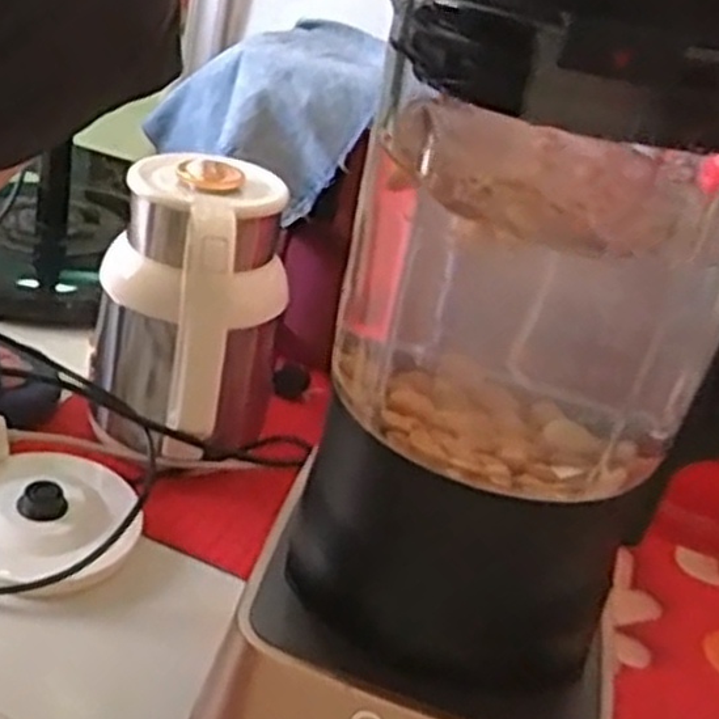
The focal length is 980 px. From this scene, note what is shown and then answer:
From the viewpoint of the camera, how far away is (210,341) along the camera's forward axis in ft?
2.277

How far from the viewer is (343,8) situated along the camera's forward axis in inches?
45.11

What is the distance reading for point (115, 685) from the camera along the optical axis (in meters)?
0.609

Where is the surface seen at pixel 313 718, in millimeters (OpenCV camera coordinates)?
(-21, 143, 402)

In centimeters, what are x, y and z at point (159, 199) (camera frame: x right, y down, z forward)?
(-15.0, -11.9, 70.9)

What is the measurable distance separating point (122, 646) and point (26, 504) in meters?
0.128

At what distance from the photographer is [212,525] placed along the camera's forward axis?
0.743 m

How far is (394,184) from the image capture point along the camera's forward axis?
1.186 ft

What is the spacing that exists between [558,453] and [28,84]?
0.367 metres

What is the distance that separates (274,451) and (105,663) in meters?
0.203

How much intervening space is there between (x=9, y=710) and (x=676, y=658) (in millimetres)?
454

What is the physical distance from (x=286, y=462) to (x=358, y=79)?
0.362 m

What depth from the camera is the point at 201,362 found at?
0.698m

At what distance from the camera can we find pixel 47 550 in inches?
26.71

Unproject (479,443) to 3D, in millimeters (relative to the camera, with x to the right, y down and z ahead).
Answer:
(47, 34, 421)

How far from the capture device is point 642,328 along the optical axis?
1.258 ft

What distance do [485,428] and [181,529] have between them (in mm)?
373

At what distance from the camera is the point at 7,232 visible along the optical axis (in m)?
1.081
